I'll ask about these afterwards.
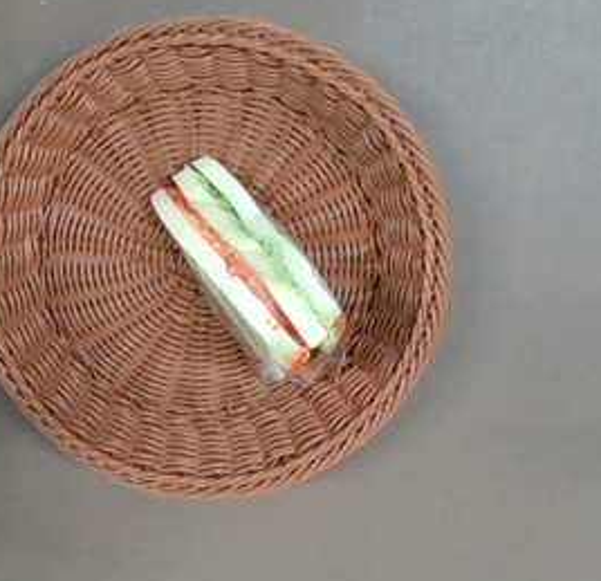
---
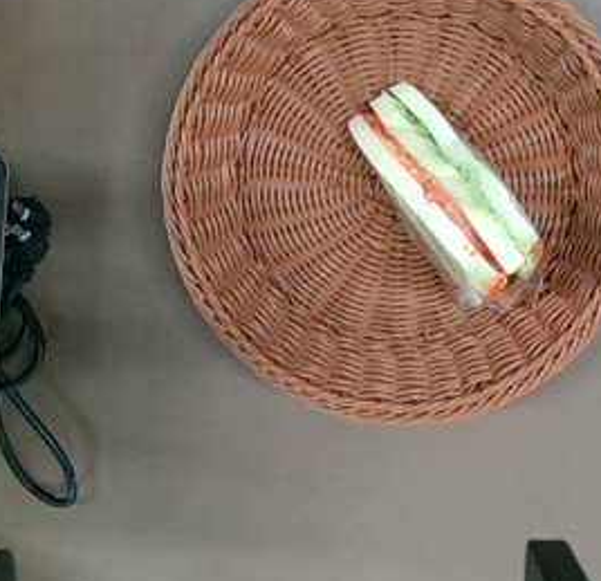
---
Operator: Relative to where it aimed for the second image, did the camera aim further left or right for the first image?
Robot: Right
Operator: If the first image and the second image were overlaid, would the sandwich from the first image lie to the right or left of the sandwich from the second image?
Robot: Left
